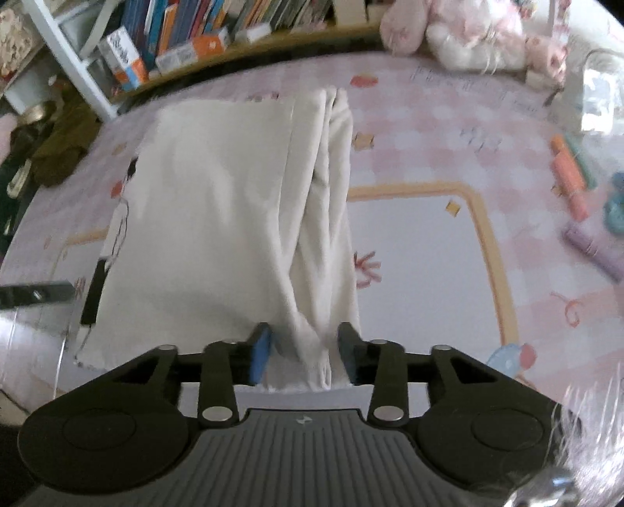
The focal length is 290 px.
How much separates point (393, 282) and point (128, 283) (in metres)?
0.20

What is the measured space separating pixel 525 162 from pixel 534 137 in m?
0.06

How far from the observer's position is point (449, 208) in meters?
0.21

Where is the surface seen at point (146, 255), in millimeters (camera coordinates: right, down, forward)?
(-124, -3, 211)

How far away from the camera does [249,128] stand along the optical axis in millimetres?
245

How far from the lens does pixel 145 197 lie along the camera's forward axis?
241 millimetres

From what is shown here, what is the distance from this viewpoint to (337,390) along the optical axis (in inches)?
5.85

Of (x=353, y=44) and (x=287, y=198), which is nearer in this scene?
(x=287, y=198)

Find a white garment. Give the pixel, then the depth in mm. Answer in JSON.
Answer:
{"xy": [218, 218], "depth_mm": 204}

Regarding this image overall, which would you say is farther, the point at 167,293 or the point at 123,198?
the point at 123,198

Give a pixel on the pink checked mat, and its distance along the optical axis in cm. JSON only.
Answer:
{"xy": [448, 129], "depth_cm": 25.3}

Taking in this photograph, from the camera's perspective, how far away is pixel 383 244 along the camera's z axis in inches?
8.16

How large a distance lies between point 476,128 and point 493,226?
13.0 centimetres

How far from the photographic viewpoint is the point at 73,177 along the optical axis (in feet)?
1.39

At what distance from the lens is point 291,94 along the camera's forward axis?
346 millimetres

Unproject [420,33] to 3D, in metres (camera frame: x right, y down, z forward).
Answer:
(0.172, -0.325, 0.298)

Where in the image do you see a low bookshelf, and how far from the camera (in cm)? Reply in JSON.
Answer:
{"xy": [214, 60], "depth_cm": 43.0}

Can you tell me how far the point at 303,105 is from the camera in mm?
227

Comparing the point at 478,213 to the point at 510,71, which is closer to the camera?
the point at 478,213

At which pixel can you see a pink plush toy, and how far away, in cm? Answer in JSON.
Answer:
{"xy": [468, 35], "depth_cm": 25.0}

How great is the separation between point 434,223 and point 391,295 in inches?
2.70
